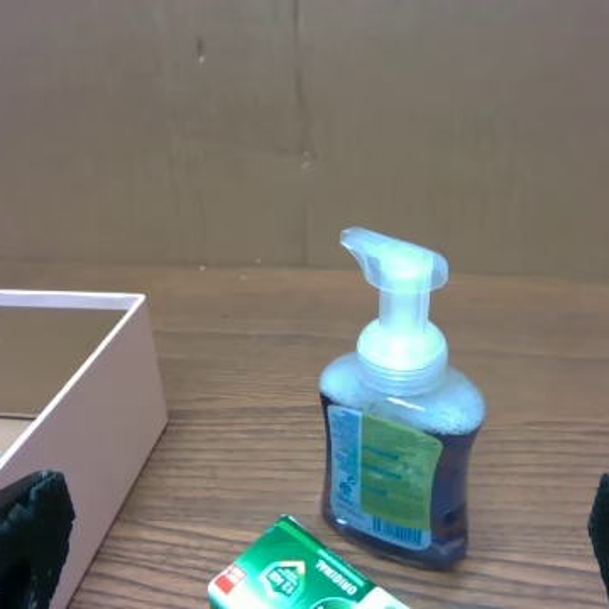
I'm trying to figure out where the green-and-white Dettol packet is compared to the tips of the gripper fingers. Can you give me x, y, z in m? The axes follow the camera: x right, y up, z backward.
(-0.016, -0.091, -0.157)
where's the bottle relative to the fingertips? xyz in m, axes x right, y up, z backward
(0.036, -0.011, -0.156)
